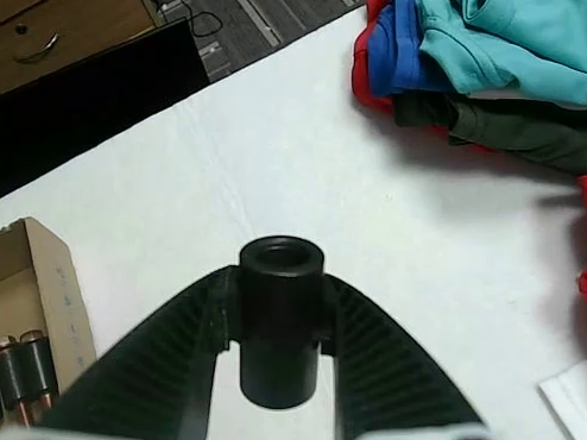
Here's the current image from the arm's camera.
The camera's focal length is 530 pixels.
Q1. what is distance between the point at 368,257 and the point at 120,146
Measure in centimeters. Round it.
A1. approximately 23 centimeters

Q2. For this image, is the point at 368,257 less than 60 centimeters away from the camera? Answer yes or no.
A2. yes

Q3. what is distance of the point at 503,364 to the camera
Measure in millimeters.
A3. approximately 319 millimeters

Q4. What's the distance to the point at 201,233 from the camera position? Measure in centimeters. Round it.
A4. approximately 40 centimeters

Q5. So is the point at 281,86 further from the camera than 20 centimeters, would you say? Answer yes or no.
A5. yes

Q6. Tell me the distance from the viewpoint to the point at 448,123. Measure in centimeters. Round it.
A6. approximately 35 centimeters

